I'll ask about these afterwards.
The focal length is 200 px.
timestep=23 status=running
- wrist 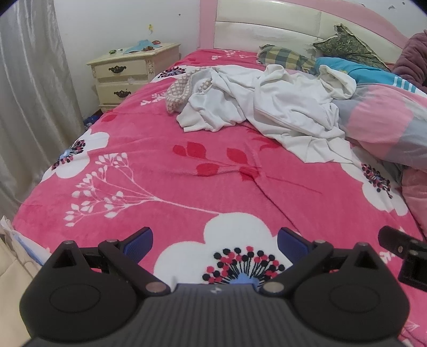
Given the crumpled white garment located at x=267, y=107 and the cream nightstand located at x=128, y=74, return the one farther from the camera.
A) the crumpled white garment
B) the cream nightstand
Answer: B) the cream nightstand
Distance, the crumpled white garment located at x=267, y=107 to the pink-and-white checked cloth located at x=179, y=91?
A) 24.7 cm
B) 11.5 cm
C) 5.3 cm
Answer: A) 24.7 cm
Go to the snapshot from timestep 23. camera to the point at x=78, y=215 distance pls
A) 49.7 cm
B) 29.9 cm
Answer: B) 29.9 cm
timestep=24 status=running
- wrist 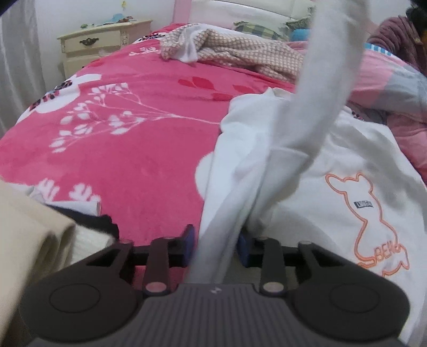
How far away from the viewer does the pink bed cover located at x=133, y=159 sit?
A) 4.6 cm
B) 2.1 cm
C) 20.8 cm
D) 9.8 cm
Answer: C) 20.8 cm
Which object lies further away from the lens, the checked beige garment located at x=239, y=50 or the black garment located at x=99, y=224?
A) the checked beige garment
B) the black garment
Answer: A) the checked beige garment
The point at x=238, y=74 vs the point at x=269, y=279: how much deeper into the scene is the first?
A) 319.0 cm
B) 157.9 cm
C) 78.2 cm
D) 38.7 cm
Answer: D) 38.7 cm
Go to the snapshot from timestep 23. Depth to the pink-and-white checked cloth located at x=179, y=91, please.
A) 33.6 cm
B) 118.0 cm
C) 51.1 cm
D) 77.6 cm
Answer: C) 51.1 cm
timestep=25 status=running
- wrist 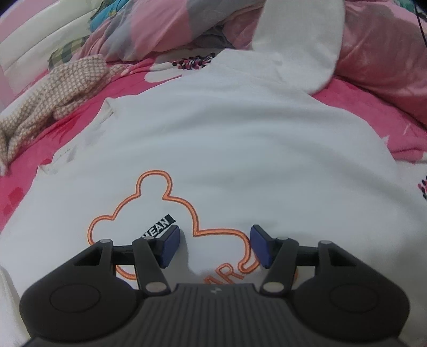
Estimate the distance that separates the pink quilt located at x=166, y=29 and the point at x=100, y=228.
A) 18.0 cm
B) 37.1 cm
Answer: B) 37.1 cm
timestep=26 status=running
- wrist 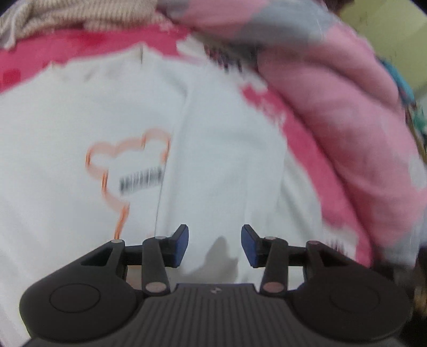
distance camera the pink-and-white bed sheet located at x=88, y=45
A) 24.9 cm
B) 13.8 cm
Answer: A) 24.9 cm
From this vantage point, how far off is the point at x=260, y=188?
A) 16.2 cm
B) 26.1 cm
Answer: B) 26.1 cm
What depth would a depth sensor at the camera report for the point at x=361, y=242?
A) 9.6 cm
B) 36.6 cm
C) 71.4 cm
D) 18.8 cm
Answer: B) 36.6 cm
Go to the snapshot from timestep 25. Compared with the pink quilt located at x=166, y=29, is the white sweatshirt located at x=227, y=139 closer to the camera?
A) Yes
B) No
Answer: A) Yes
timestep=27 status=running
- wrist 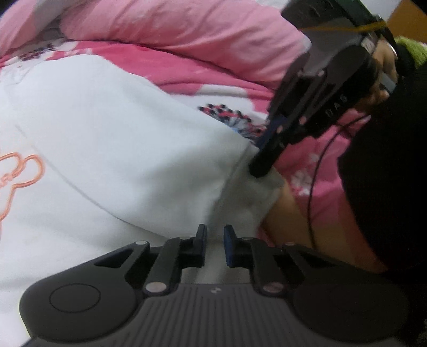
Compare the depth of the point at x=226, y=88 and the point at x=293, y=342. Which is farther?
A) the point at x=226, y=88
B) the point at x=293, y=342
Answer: A) the point at x=226, y=88
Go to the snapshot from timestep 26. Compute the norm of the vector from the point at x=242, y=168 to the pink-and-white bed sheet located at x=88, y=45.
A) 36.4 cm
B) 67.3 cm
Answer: A) 36.4 cm
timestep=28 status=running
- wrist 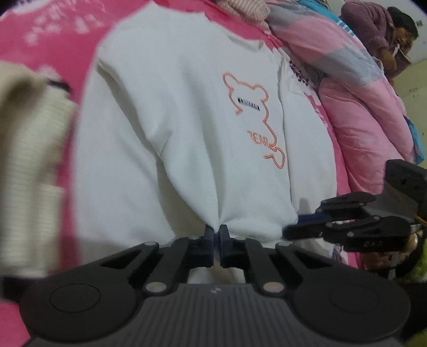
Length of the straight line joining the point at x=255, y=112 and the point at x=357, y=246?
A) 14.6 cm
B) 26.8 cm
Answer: B) 26.8 cm
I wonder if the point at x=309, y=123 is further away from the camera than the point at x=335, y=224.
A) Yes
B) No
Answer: A) Yes
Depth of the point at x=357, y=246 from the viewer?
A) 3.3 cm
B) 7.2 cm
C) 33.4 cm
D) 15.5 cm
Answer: D) 15.5 cm
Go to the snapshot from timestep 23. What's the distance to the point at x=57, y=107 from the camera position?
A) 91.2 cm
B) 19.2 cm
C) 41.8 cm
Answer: A) 91.2 cm
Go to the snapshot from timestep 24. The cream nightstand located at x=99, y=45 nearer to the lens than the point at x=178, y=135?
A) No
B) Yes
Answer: A) No
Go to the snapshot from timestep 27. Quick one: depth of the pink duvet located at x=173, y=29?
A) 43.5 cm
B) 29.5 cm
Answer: B) 29.5 cm
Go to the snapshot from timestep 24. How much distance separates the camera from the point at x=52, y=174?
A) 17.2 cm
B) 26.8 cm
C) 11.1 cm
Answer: A) 17.2 cm
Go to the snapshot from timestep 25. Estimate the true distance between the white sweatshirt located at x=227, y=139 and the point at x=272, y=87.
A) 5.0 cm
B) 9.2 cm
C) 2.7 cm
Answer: B) 9.2 cm
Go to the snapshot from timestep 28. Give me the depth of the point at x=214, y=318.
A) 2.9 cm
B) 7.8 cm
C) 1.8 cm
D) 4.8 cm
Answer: D) 4.8 cm
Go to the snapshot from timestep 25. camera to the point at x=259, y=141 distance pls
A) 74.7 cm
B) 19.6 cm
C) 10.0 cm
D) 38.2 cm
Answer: B) 19.6 cm
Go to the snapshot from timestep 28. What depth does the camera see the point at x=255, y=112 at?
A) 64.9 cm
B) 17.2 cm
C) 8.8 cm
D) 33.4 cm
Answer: D) 33.4 cm
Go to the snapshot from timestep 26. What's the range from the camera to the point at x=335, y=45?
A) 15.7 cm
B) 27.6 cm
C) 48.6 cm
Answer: B) 27.6 cm
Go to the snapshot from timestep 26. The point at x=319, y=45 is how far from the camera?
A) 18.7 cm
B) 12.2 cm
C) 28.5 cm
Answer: C) 28.5 cm
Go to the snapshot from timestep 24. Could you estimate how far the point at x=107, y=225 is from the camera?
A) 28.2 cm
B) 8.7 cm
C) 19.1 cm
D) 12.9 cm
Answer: D) 12.9 cm
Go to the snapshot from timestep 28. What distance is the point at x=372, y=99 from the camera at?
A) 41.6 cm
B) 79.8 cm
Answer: A) 41.6 cm
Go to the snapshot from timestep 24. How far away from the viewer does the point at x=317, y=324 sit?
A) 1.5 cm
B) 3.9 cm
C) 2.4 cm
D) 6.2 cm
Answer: B) 3.9 cm
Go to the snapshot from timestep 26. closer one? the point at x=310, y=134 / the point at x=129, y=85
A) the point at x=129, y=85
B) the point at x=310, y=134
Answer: A) the point at x=129, y=85
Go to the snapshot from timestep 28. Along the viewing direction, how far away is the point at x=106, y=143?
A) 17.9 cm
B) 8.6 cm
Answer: A) 17.9 cm
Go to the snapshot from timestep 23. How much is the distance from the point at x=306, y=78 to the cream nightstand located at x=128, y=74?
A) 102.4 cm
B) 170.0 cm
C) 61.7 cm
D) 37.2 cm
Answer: A) 102.4 cm
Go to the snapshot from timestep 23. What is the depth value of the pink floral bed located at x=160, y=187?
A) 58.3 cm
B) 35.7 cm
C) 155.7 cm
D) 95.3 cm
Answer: B) 35.7 cm
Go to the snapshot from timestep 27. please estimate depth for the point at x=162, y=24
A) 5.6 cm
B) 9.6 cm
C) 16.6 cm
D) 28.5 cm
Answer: D) 28.5 cm
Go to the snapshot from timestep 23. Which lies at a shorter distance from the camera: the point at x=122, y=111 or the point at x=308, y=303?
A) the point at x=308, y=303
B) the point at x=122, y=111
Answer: A) the point at x=308, y=303
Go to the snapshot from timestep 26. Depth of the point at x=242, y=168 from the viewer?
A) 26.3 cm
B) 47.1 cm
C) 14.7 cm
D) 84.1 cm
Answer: A) 26.3 cm
